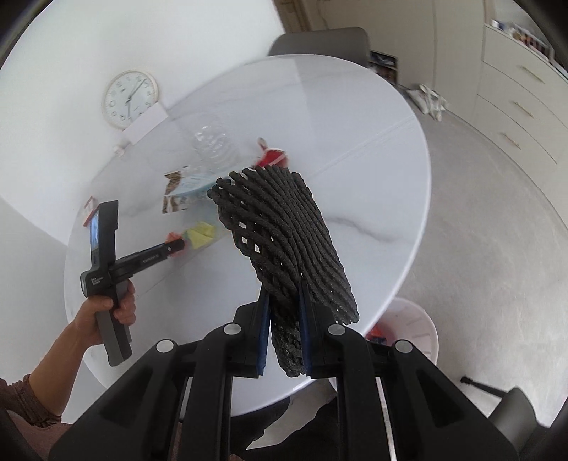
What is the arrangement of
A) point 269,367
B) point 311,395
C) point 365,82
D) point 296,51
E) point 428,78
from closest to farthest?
1. point 269,367
2. point 365,82
3. point 296,51
4. point 311,395
5. point 428,78

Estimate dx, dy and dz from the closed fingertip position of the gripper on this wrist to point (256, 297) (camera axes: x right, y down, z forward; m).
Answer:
(-0.035, 0.046, 0.148)

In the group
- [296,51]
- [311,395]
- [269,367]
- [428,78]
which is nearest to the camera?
[269,367]

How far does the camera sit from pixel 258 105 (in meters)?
0.506

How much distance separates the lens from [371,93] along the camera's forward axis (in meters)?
0.408

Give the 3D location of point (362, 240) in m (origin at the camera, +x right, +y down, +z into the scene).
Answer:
(0.103, 0.008, 0.271)

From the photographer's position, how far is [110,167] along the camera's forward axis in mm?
703

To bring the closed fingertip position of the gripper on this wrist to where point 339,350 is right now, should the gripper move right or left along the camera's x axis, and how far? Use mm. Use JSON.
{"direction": "right", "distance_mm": 18}

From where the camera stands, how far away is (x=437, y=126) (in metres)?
1.219

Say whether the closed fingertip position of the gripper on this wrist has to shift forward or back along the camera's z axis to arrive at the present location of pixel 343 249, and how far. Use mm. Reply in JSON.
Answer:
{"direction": "forward", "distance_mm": 144}

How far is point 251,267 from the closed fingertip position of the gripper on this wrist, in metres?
0.176

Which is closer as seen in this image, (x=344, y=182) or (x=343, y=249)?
(x=343, y=249)

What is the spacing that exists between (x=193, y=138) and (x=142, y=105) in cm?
42.9

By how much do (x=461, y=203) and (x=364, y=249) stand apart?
1.157 m

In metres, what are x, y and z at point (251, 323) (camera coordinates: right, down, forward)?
(-0.012, 0.035, 0.081)

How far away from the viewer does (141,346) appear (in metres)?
0.289

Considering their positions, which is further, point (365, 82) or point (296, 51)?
point (296, 51)

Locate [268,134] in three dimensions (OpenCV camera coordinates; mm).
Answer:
(-30, -207, 424)

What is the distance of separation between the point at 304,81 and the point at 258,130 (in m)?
0.242

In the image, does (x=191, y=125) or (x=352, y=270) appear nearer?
(x=352, y=270)

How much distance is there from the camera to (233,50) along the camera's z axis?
69.2cm

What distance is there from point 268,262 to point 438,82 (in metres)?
2.024

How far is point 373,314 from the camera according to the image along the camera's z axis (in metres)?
0.227

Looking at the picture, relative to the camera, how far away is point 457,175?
1.019m

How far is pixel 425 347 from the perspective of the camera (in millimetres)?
377

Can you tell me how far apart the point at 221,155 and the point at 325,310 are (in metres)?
0.434

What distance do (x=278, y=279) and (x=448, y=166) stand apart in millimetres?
1498
